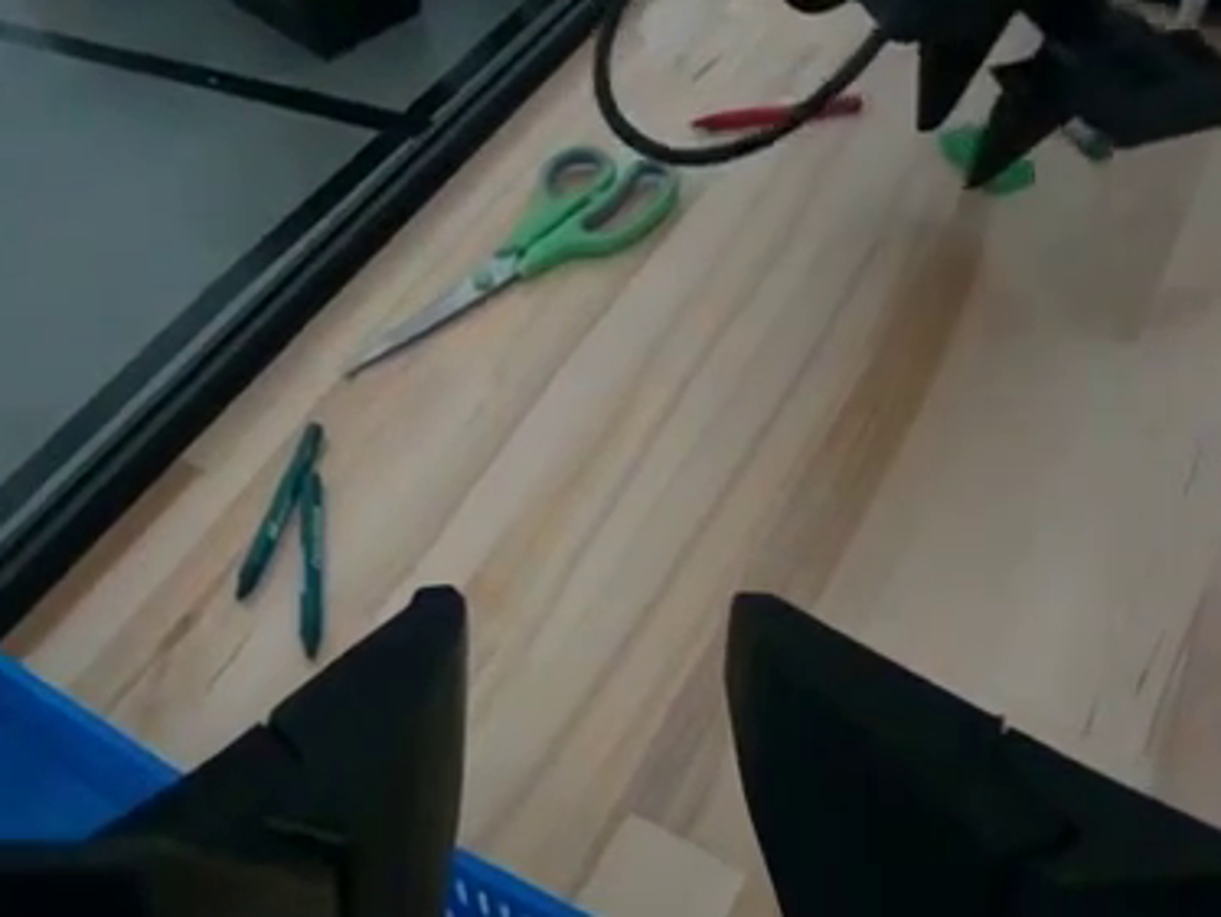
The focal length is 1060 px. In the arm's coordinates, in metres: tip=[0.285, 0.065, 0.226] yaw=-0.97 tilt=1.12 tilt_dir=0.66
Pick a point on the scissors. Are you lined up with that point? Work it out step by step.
Scissors: pixel (602, 200)
Going straight down, the gripper lands: below the picture
Offset right in the picture: about 0.005 m
Offset up in the picture: about 0.396 m
Picture right, in the arm's axes = (cos(yaw), sin(yaw)) = (cos(-0.97), sin(-0.97)) = (0.565, -0.825)
Picture up, in the arm's axes = (-sin(yaw), cos(yaw)) = (0.825, 0.565)
Move = offset right * picture right + offset up * picture up = 0.005 * (0.565, -0.825) + 0.396 * (0.825, 0.565) = (0.330, 0.220) m
Goal = tip + move = (0.285, 0.065) + (0.330, 0.220) = (0.615, 0.285) m
Length of the move = sqrt(0.330^2 + 0.220^2) = 0.397 m
Lined up (within 0.02 m)? 0.397 >= 0.02, so no
